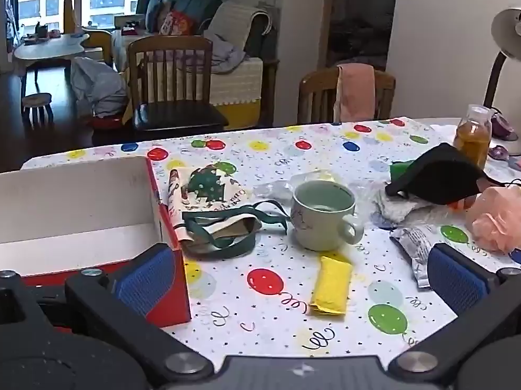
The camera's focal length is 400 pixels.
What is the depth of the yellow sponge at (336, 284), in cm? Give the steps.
Physical span ~ 4.1 cm
Edges: (315, 281), (349, 287)
Span in the image = sqrt((349 - 315)**2 + (287 - 281)**2) = 35 px
Depth = focal length * physical span / span in the image = 400 * 4.1 / 35 = 46.9 cm
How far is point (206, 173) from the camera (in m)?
0.61
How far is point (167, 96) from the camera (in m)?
1.99
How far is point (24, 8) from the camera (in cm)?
370.0
